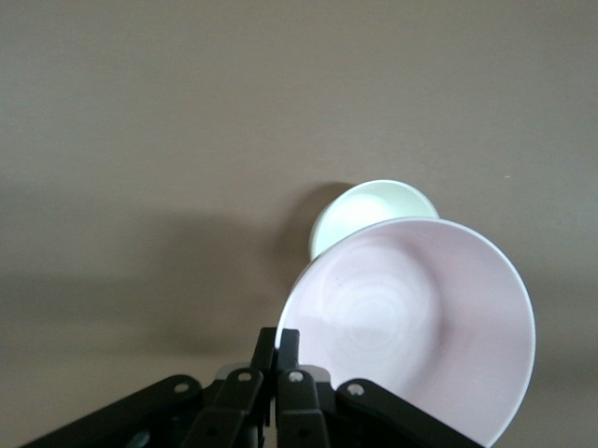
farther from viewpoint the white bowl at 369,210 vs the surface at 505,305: white bowl at 369,210
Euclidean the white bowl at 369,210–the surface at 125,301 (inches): 9
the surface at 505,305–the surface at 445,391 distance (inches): 2
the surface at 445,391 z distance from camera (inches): 8
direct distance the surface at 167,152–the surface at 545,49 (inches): 15
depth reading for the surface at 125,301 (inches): 12
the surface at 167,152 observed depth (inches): 11
